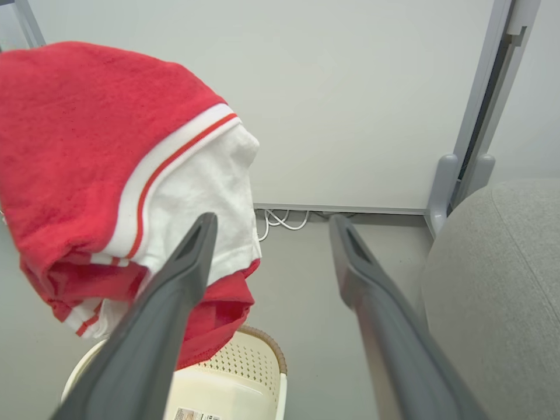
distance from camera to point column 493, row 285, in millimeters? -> 304 mm
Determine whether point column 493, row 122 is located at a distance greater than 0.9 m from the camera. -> no
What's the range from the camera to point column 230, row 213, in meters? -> 0.165 m
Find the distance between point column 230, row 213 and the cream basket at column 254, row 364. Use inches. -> 15.8 in
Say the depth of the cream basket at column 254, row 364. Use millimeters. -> 474 mm
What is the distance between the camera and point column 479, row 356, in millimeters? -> 293 mm
